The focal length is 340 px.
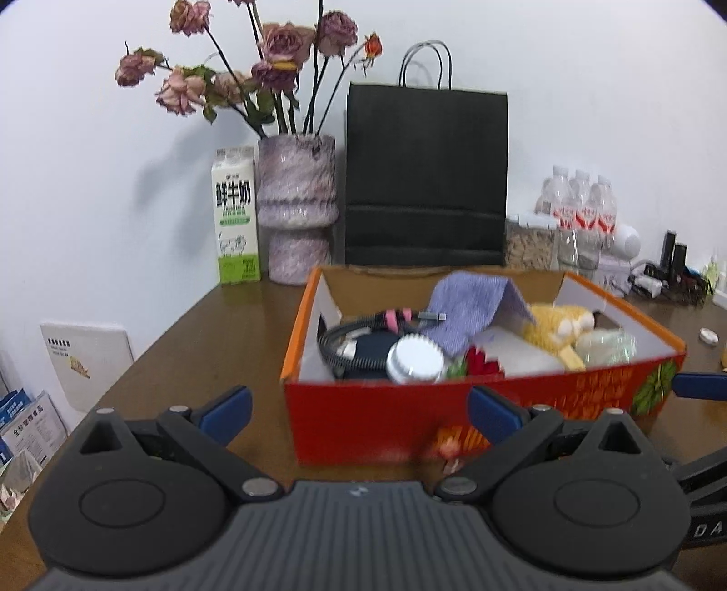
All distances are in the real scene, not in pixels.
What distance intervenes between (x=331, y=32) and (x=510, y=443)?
19.02 inches

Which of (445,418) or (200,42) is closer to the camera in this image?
(445,418)

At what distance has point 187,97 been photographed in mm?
345

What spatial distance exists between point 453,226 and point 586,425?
463 millimetres

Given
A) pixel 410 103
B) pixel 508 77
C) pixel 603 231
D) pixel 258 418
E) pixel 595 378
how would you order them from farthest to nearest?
pixel 603 231 > pixel 508 77 > pixel 410 103 > pixel 258 418 > pixel 595 378

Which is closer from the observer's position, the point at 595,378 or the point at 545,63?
the point at 595,378

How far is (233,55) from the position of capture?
49.9cm

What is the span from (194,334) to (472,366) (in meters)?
0.325

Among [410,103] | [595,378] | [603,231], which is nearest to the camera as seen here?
[595,378]

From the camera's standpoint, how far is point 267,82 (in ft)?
1.192

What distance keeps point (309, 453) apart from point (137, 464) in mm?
154

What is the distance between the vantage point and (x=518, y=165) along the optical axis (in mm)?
572

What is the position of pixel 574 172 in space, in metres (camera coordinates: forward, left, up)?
(0.566, -0.446, 0.275)

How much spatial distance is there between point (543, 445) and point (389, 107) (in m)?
0.507

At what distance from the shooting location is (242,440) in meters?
0.225

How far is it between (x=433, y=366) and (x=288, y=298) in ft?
1.015

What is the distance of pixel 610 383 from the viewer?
0.608 ft

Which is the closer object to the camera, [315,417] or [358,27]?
[315,417]

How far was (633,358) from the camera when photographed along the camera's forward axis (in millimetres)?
224

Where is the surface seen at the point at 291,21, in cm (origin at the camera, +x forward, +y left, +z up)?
(47.2, 13.1, 54.2)

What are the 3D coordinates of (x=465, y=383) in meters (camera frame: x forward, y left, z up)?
(0.175, -0.057, -0.043)

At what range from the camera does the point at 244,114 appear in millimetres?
433

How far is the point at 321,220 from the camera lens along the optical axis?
0.510m
